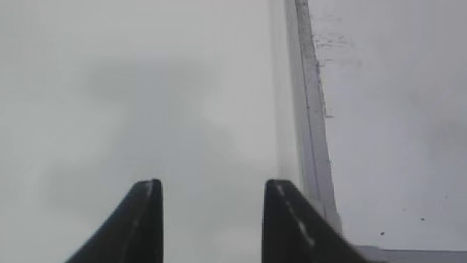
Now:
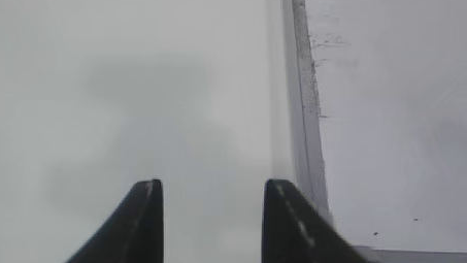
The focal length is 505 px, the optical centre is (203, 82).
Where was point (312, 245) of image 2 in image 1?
on the gripper
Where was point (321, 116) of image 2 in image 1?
[326, 116]
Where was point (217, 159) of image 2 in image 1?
[222, 159]
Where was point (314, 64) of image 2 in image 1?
[319, 64]
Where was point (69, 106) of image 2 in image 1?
[74, 107]
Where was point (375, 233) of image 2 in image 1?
[382, 233]
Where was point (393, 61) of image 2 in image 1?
[396, 61]
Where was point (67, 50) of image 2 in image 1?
[70, 50]
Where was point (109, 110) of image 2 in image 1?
[114, 111]
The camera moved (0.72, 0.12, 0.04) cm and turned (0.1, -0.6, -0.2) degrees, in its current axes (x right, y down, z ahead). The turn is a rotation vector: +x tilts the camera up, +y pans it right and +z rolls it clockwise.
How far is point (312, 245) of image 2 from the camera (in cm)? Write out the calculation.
Match in image 1: it moves with the camera, so can't triangulate
Depth ≈ 8.7 cm
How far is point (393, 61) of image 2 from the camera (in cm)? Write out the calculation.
Match in image 1: (396, 61)
Lens distortion: small
Without the rotation = (396, 61) rotated by (-0.1, 0.6, 0.2) degrees = (402, 62)
Shift in x = 402 - 393 = 9 px, too small to triangulate
Depth ≈ 39.3 cm
